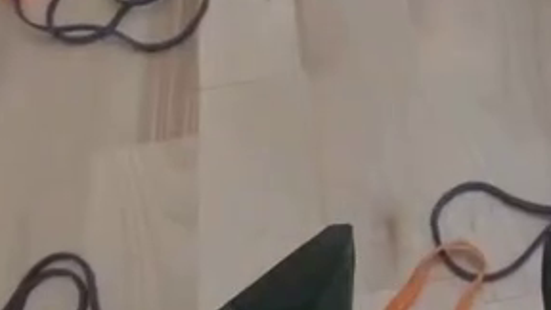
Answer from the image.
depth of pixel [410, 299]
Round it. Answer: The depth is 0.21 m.
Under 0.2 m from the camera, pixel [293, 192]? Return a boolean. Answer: False
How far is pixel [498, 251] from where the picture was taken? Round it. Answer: It's about 0.20 m away.
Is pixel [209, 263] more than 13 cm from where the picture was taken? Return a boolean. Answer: True
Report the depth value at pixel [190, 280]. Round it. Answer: Roughly 0.23 m.
